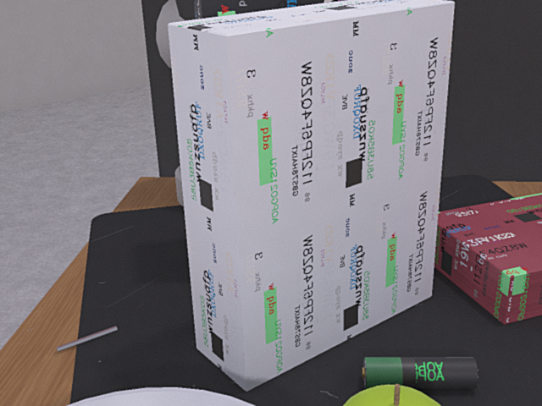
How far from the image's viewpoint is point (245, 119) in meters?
0.332

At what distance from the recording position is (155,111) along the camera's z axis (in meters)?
0.822

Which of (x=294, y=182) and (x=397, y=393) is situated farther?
(x=294, y=182)

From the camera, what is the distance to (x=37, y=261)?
6.307ft

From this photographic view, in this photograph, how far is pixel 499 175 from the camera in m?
0.806

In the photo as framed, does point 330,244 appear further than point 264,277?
Yes

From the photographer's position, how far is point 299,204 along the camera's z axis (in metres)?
0.374

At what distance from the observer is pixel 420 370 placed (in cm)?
38.4

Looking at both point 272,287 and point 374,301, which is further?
point 374,301

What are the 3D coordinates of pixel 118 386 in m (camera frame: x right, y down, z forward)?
(-0.094, 0.113, 0.404)

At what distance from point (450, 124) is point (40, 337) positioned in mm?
535

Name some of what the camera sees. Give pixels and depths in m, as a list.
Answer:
- box [308, 172]: 0.371 m
- battery [421, 372]: 0.384 m

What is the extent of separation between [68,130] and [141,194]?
2611mm

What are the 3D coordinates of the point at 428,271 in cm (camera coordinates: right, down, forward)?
(11.3, 4.9, 47.4)

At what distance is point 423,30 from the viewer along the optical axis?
0.394m

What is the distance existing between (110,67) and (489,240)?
3591 mm

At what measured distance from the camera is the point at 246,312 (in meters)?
0.374

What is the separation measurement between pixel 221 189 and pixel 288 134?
0.154 feet
